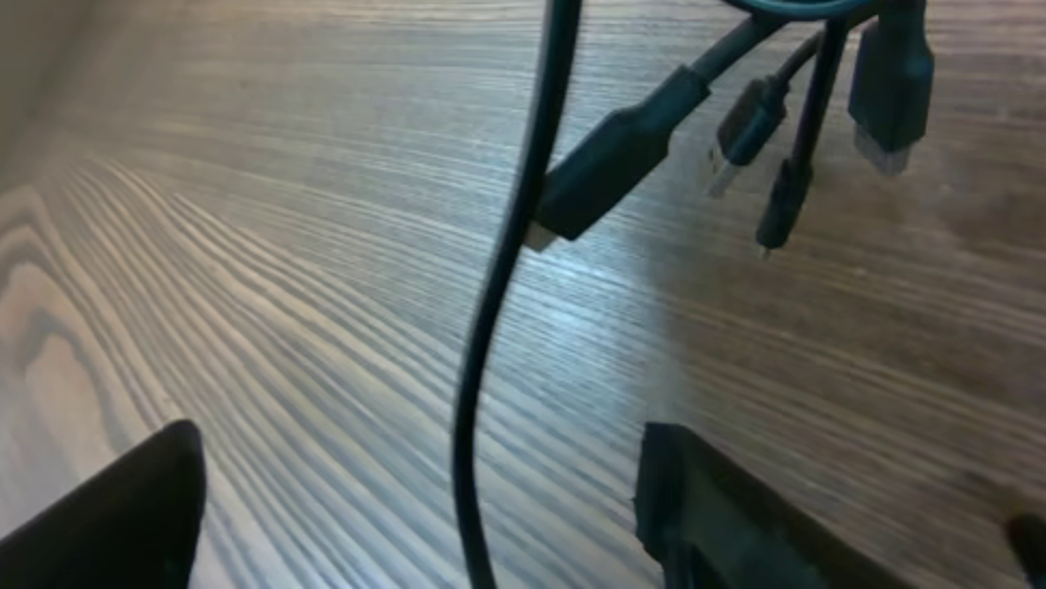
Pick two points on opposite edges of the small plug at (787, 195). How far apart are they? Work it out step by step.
True size ≈ 2.4 cm
Opposite edges: (768, 253), (799, 163)
Size in pixels = sqrt((799 - 768)^2 + (253 - 163)^2) = 95 px
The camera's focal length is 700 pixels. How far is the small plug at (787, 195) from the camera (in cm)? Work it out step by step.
Depth = focal length * true size / size in pixels = 700 * 2.4 / 95 = 17.7 cm
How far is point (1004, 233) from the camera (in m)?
0.150
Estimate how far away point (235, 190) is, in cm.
37.0
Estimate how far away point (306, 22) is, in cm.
39.9
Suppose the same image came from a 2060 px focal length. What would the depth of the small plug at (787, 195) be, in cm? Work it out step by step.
Depth = focal length * true size / size in pixels = 2060 * 2.4 / 95 = 52.0 cm
